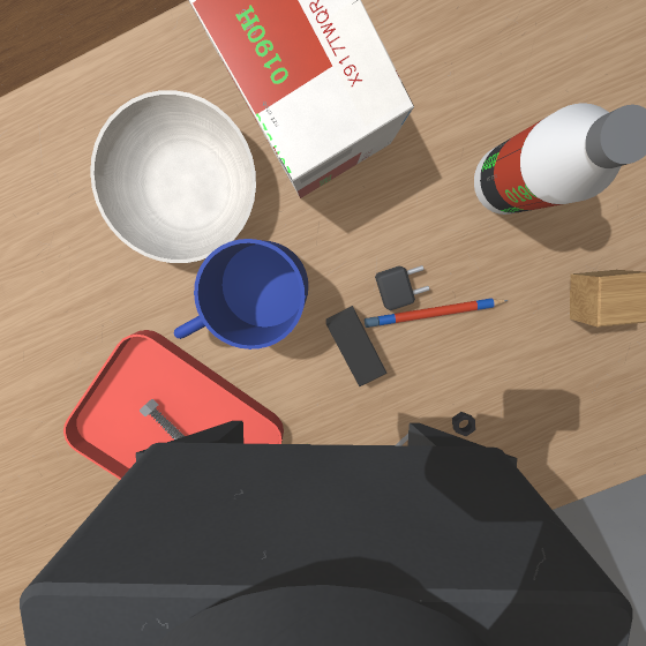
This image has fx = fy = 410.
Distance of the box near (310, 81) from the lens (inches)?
10.3
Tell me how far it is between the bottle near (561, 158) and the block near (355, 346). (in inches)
7.9
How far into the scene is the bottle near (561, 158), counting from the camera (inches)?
9.8
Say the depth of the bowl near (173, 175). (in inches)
14.2
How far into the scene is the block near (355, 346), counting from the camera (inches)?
14.2
